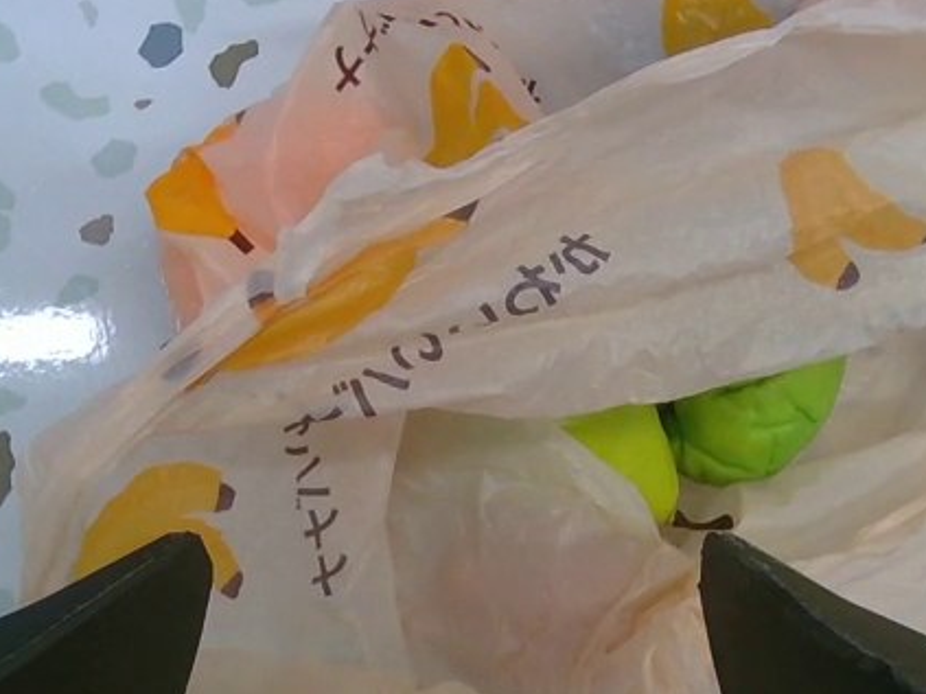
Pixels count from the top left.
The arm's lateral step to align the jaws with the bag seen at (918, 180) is 101 mm right.
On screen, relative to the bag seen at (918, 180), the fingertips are lower.
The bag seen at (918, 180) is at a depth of 186 mm.
